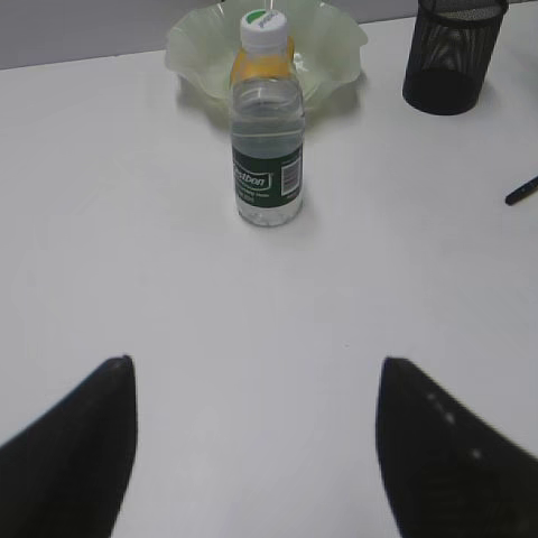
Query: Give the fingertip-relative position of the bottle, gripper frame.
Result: Right by 1.4 centimeters, up by 2.7 centimeters, forward by 30.4 centimeters
